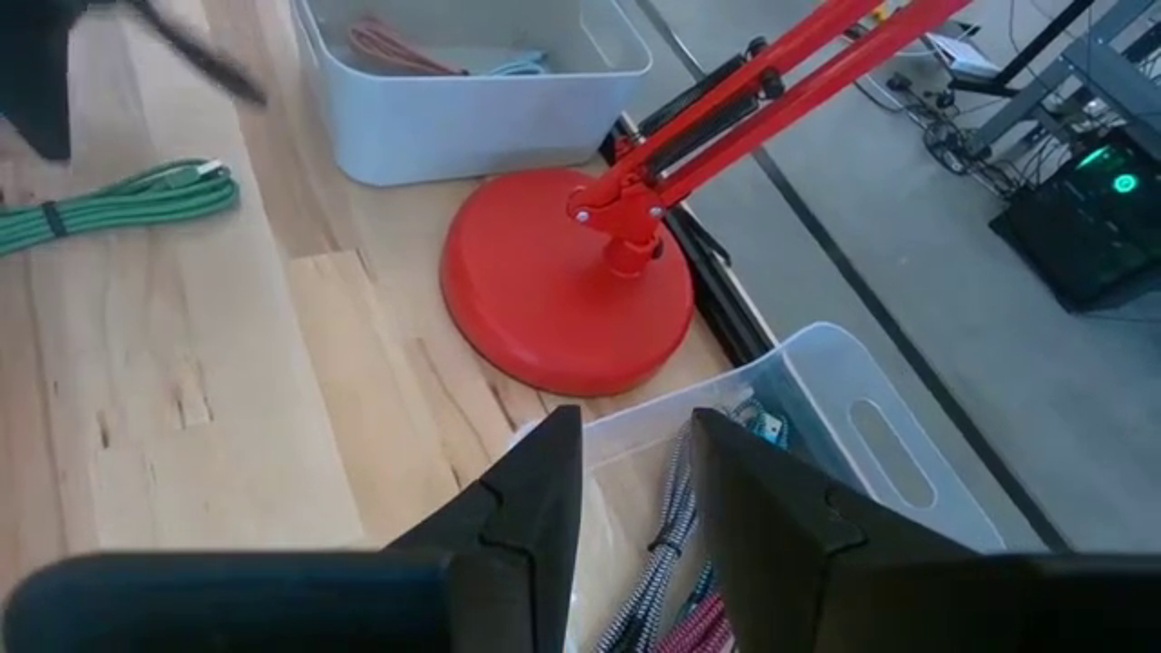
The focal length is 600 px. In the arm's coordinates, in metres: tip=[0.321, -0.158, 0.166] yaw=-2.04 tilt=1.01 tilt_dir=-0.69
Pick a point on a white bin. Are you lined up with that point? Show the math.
White bin: at (421, 127)
Going straight down, the gripper lands at: (466, 607)
Offset right in the image ≈ -0.058 m
Offset up in the image ≈ 0.224 m
Image right, in the arm's axes = (cos(yaw), sin(yaw)) = (cos(-2.04), sin(-2.04)) = (-0.452, -0.892)
Image up, in the arm's axes = (-sin(yaw), cos(yaw)) = (0.892, -0.452)
Move = offset right × image right + offset up × image up = -0.058 × (-0.452, -0.892) + 0.224 × (0.892, -0.452) = (0.226, -0.050) m
Target = tip + move = (0.321, -0.158) + (0.226, -0.050) = (0.547, -0.208) m
Distance to move = √(0.226² + (-0.050)²) = 0.231 m
Lined up (within 0.02 m)? 0.231 ≥ 0.02, so no
